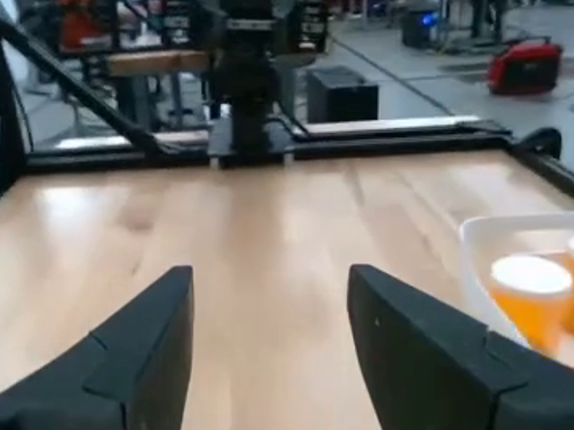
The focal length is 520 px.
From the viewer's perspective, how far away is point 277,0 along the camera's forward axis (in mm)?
574

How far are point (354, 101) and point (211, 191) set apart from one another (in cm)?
222.8

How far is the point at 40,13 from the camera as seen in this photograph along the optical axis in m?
1.953

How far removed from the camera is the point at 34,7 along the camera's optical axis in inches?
75.36

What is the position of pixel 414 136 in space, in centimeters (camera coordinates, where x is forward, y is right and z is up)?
(82.2, 19.5, 12.2)

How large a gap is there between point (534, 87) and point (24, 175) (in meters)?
5.093

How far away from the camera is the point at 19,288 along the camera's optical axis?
464 mm

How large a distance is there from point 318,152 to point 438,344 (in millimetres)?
721

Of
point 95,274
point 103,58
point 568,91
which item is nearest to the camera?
point 95,274

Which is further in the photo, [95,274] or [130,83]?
[130,83]

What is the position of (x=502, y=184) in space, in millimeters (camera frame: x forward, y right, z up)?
(674, 266, 38)

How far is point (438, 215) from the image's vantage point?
59.4cm

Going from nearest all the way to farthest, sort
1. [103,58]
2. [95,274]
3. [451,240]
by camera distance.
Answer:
1. [95,274]
2. [451,240]
3. [103,58]

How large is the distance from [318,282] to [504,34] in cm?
625.6

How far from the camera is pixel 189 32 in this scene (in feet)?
1.834

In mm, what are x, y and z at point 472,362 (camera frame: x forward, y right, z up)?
(70, 24, -19)

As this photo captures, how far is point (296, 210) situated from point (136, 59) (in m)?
1.667

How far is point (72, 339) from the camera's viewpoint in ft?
1.283

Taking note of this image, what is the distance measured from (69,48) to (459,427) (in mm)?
2477

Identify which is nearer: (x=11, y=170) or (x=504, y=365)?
(x=504, y=365)

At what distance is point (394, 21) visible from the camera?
5.693m

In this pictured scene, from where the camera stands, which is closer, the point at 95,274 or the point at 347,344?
the point at 347,344

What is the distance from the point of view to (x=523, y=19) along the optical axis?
5.988 meters
